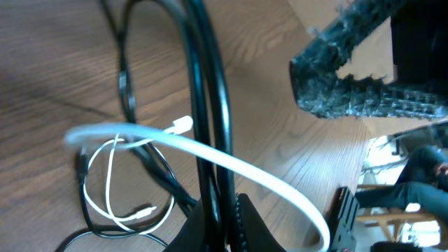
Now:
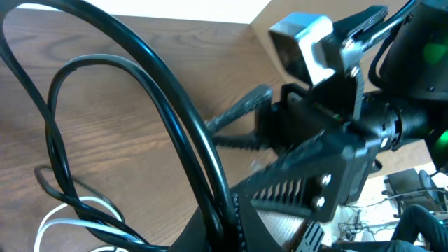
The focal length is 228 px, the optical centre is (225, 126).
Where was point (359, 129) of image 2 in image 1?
moved
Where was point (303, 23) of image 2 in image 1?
moved
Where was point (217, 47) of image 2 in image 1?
out of view
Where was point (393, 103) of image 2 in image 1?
moved
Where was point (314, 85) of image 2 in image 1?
moved
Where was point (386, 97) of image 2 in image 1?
moved
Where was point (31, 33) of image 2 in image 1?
out of view
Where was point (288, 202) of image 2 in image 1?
moved
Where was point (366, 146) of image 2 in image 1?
moved
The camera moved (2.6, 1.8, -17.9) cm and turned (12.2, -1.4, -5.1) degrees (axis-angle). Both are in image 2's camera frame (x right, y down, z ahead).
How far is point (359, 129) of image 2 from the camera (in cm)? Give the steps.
Match in image 1: it moved, so can't triangulate
Depth by eye ≈ 15.1 cm
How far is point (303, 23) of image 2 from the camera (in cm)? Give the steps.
Match in image 1: it moved, so can't triangulate
Depth by eye ≈ 14.4 cm
